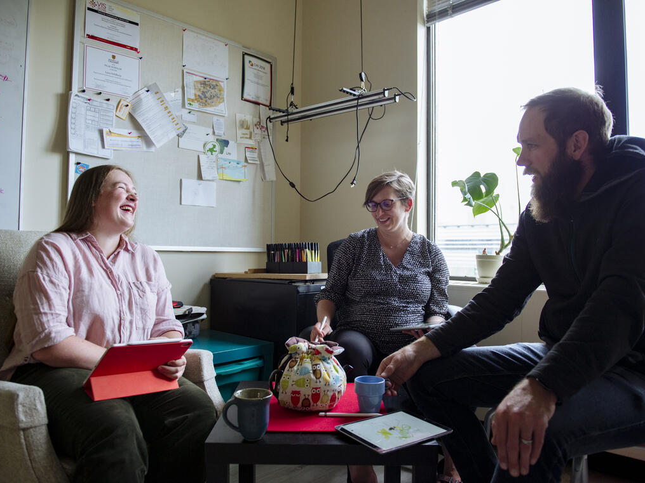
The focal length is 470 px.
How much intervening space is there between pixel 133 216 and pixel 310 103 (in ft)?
5.89

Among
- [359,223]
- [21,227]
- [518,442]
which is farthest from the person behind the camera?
[359,223]

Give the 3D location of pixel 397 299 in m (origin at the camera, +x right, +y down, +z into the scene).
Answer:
(0.29, 0.23, 1.85)

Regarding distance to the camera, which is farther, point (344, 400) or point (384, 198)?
point (384, 198)

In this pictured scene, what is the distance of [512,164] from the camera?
2300mm

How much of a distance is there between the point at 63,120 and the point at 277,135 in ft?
4.08

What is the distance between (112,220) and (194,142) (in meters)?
1.10

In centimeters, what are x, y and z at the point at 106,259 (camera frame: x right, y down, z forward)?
(-66, 5, 144)

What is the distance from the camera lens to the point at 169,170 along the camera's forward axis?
238 centimetres

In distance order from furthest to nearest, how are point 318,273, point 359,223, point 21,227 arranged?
point 359,223, point 318,273, point 21,227

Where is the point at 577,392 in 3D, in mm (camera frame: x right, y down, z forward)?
(482, 286, 902)

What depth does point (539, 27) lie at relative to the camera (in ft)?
7.50

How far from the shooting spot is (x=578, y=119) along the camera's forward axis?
1.18 metres

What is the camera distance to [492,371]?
1.20 meters

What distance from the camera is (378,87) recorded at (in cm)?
271

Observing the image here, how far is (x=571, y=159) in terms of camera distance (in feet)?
3.94

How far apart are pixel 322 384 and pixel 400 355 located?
0.83 ft

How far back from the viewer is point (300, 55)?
123 inches

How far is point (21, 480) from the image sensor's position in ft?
3.43

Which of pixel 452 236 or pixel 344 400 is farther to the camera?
pixel 452 236

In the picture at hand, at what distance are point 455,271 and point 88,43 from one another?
6.80ft

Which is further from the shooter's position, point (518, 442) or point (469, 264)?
point (469, 264)

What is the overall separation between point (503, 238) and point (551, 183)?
1.02 m
